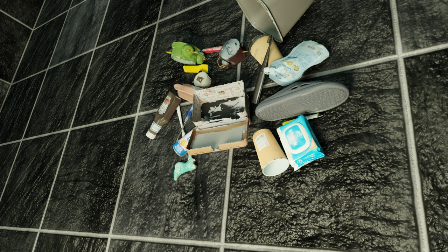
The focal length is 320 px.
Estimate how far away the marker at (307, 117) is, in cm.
92.1
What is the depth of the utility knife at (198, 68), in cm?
125.8
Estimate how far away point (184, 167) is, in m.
1.083
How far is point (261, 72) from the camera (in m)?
0.984
